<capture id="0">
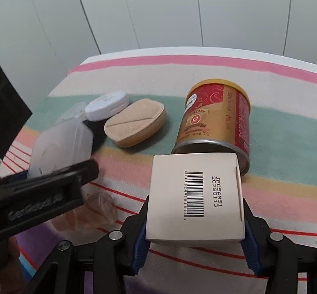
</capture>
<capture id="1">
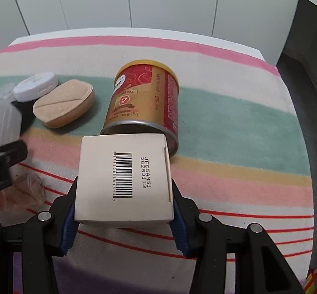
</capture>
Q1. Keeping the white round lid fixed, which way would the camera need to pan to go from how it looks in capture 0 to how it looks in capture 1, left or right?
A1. right

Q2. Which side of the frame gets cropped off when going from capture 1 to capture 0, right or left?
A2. right

